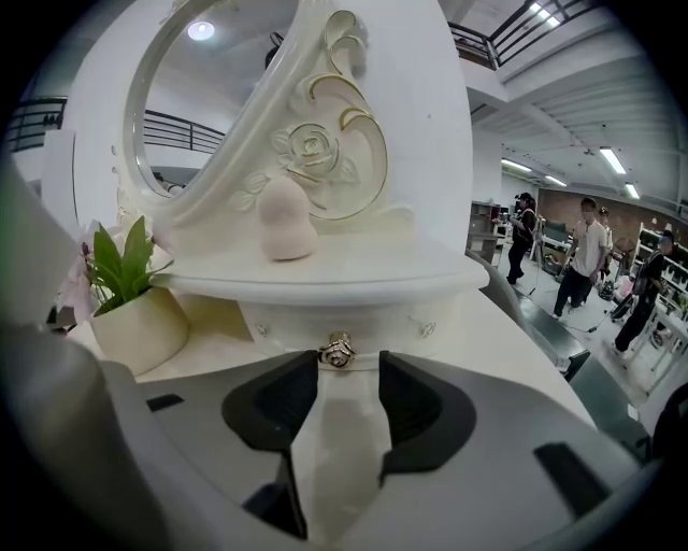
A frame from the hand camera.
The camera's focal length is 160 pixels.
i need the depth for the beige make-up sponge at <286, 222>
About 10.0 centimetres.
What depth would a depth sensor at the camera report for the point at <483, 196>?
About 243.2 centimetres.
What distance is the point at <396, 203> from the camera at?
About 18.1 centimetres.
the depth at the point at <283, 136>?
About 15.0 centimetres.
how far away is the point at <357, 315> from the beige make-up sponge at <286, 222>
About 7.6 centimetres.
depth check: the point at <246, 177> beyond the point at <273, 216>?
Yep.
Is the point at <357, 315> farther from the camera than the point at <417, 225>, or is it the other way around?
The point at <417, 225>.
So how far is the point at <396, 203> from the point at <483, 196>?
About 370.7 centimetres.
